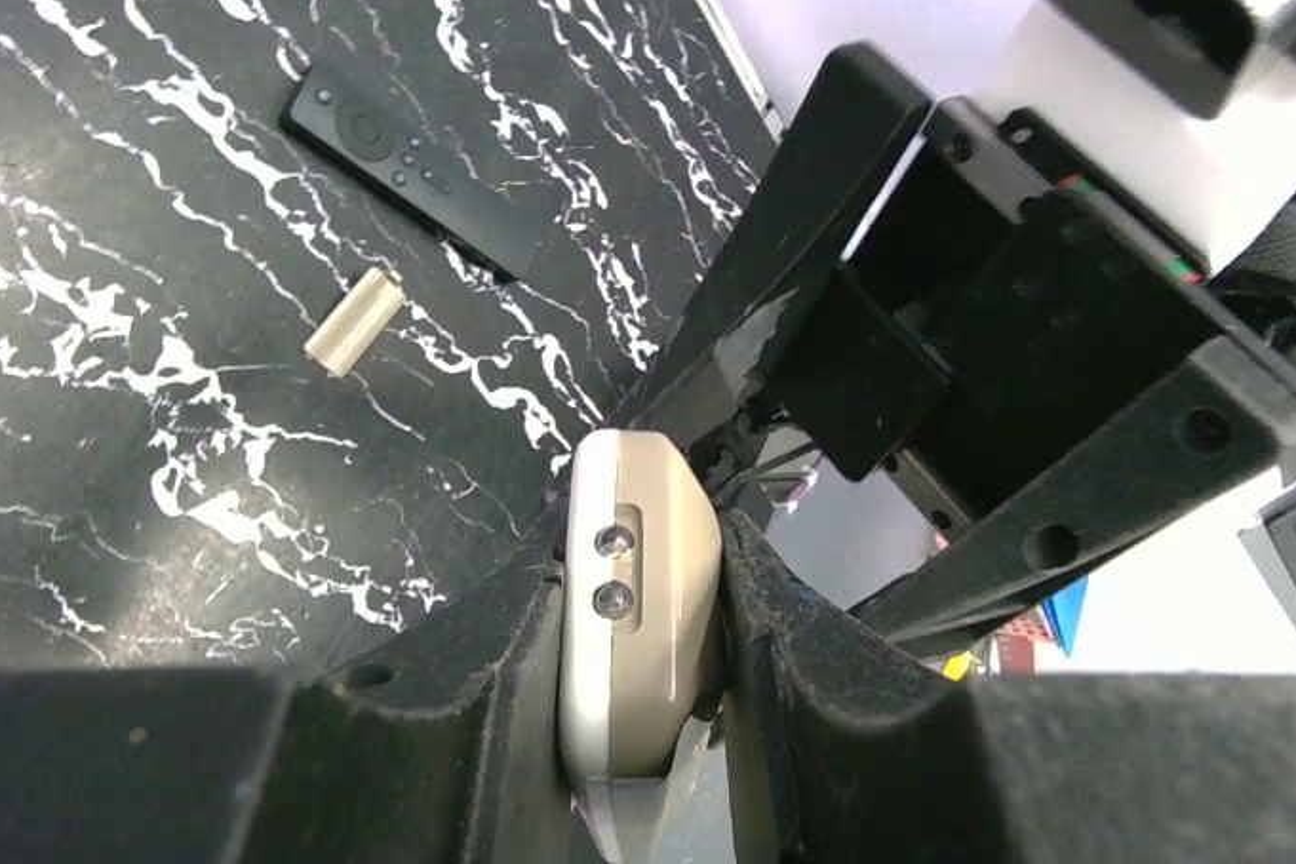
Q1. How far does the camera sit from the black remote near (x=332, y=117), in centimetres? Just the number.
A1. 39.6

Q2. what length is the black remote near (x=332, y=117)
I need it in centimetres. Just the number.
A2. 15.3

